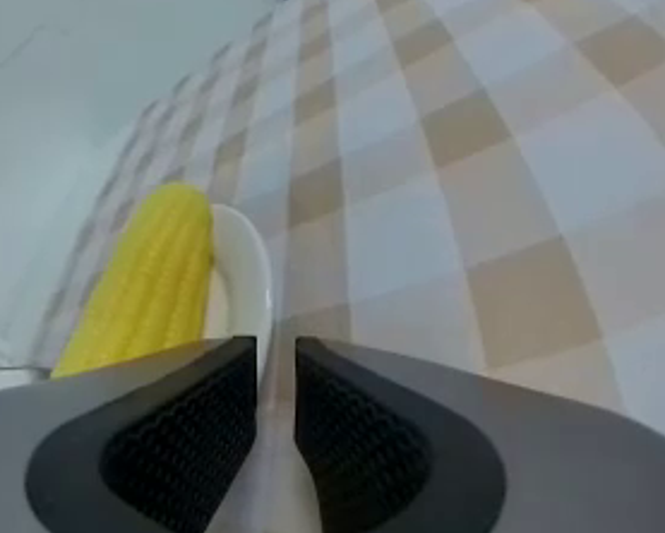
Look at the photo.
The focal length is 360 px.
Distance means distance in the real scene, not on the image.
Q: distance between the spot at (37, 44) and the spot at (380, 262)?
My estimate is 671mm.
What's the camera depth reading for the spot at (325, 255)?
Around 142mm.
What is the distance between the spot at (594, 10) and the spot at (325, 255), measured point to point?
approx 151mm
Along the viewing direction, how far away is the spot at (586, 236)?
It's roughly 92mm from the lens.
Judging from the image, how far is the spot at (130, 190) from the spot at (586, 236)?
They're about 339mm apart.
